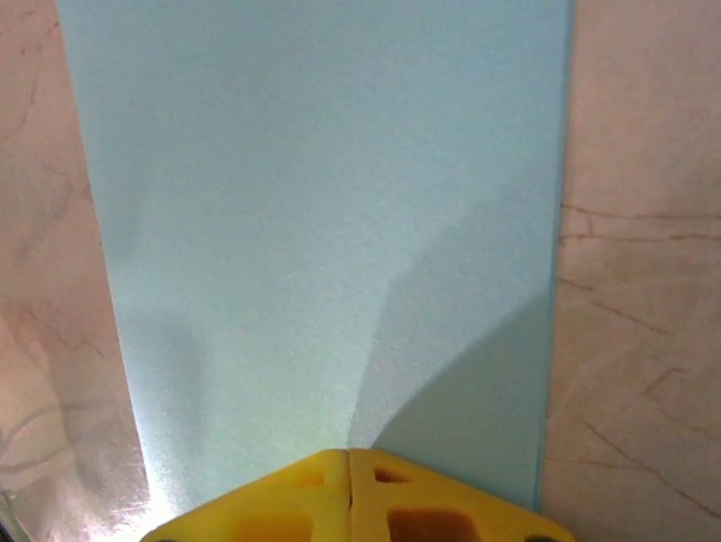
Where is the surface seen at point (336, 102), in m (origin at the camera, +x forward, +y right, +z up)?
(0.075, -0.003, 0.023)

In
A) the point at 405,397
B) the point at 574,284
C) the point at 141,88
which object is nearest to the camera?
the point at 574,284

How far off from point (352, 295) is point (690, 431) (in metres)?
0.04

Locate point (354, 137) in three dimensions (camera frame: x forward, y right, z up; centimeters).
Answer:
(7.4, -0.1, 1.8)

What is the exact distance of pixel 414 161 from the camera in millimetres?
69

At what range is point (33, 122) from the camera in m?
0.14

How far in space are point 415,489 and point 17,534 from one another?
320mm

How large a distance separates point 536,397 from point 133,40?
9.3 centimetres

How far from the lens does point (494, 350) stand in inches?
2.72

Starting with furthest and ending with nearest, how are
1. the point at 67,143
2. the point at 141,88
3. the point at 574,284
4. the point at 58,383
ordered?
the point at 58,383 > the point at 67,143 > the point at 141,88 > the point at 574,284

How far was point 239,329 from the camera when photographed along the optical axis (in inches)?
4.08

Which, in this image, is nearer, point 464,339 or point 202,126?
point 464,339

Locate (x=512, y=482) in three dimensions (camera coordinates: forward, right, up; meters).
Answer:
(0.073, 0.020, -0.028)

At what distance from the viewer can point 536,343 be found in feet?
0.21

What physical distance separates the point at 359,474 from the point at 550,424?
2.9cm

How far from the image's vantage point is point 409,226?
0.07 metres

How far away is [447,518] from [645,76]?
2.20 inches

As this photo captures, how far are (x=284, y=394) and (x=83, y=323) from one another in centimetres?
8.6

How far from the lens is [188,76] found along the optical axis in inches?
3.68

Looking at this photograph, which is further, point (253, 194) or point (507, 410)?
point (253, 194)

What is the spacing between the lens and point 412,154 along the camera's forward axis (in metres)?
0.07

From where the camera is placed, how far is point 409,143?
0.07 m
